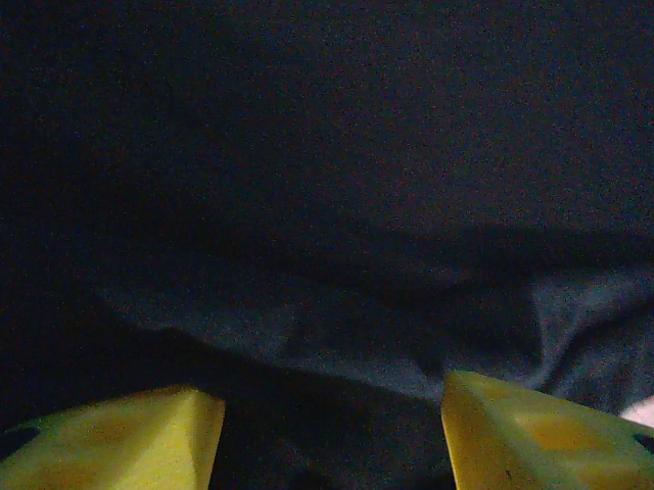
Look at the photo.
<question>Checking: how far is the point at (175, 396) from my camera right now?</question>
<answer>3.0 in</answer>
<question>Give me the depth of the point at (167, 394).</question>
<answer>3.0 in</answer>
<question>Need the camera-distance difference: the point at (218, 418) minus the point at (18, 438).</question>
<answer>1.1 in</answer>
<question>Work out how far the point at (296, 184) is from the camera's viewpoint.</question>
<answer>4.3 in</answer>
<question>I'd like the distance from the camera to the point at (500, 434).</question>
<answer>2.5 in</answer>
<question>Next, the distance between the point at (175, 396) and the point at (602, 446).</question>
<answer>2.9 in</answer>
